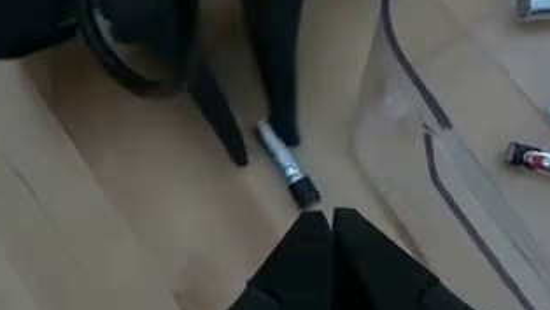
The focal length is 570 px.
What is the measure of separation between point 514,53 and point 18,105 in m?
0.232

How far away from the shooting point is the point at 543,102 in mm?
270

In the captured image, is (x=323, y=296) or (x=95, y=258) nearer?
(x=323, y=296)

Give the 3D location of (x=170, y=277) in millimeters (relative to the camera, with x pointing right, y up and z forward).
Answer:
(-43, -50, 235)

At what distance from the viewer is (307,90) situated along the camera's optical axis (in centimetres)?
26.2

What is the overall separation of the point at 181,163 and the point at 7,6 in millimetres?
93

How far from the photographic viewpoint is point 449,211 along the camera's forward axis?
252mm

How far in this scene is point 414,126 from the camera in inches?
10.27

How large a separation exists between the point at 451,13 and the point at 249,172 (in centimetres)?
12.8

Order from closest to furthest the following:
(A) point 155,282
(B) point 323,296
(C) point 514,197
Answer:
1. (B) point 323,296
2. (A) point 155,282
3. (C) point 514,197

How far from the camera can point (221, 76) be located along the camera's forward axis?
26.1 centimetres

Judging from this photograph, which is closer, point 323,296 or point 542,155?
point 323,296

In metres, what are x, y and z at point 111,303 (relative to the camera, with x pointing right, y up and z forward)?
(-0.066, -0.060, 0.231)

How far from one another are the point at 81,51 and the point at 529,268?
0.220 meters

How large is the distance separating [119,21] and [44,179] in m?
0.078

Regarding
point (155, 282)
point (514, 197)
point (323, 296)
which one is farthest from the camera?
point (514, 197)

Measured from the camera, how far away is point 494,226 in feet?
0.826

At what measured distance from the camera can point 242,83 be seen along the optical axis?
261 mm

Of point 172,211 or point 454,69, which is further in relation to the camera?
point 454,69

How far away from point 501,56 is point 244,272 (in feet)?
0.520

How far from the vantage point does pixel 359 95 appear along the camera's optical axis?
0.864 feet

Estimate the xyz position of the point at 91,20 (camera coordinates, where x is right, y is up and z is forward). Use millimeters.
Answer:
(-70, 51, 213)

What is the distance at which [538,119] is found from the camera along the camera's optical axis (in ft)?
0.875
